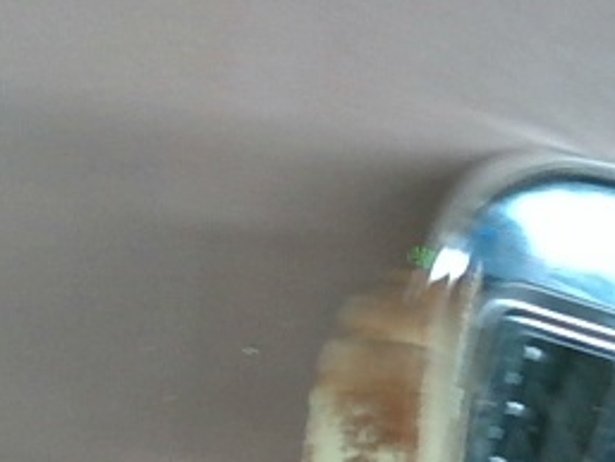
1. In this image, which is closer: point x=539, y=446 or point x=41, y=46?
point x=539, y=446
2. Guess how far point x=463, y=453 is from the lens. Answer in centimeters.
27.4 centimetres
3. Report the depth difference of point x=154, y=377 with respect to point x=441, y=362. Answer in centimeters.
30.9 centimetres
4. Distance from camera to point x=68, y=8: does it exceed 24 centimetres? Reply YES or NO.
YES
